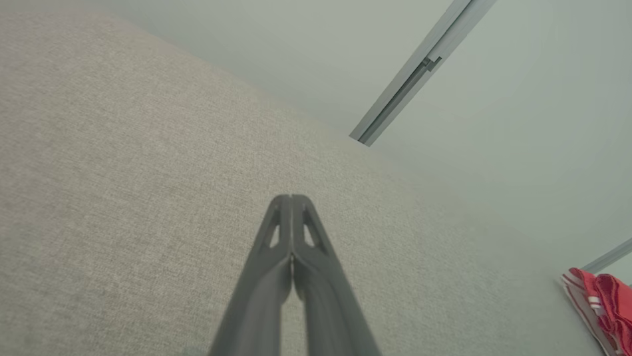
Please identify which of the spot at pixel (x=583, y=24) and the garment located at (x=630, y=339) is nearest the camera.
garment located at (x=630, y=339)
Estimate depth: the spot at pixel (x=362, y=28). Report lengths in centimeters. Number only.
64.3
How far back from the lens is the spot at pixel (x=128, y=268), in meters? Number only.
0.160
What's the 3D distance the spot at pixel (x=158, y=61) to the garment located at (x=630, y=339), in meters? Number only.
0.638
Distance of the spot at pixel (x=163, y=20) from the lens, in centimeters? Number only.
59.6
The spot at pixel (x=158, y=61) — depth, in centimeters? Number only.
32.8
